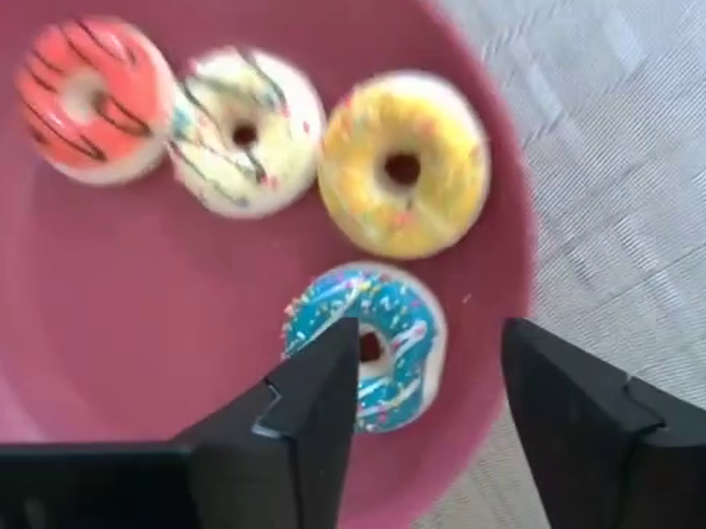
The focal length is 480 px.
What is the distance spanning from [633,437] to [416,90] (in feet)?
0.311

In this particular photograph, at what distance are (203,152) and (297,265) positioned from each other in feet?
0.144

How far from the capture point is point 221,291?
0.536ft

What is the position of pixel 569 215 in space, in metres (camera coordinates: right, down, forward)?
(0.067, -0.015, 0.142)

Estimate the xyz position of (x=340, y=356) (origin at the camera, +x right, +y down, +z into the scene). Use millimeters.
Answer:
(-2, 16, 84)

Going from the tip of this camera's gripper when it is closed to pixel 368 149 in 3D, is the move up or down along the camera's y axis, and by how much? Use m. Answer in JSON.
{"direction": "up", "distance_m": 0.050}

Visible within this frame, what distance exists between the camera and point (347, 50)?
14.2 centimetres

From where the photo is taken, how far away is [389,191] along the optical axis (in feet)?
0.437

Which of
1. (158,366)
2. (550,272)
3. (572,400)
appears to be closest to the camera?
(572,400)

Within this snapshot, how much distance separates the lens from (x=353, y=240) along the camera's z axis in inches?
5.44

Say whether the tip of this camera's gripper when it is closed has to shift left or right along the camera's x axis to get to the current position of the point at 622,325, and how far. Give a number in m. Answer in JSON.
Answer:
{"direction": "right", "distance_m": 0.062}

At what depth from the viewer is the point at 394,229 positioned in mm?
132

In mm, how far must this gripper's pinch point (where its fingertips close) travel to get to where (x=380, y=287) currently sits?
30

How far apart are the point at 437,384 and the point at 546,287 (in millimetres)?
46

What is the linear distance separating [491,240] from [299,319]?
0.059 meters

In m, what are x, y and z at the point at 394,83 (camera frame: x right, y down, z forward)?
(0.011, -0.047, 0.124)

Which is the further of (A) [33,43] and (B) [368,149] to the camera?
(A) [33,43]

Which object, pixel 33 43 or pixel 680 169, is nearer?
pixel 680 169

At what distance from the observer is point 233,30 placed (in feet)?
0.505

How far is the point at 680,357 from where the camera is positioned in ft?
0.446

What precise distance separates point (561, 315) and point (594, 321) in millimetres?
10

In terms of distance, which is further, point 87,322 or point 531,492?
point 87,322

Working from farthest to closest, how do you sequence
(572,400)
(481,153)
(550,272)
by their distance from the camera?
(550,272), (481,153), (572,400)

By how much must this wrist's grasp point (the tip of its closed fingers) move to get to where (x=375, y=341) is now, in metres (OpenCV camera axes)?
(-0.014, 0.004, 0.030)

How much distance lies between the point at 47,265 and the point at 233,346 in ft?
0.237

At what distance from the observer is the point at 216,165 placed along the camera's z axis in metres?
0.141

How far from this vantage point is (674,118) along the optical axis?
134 mm
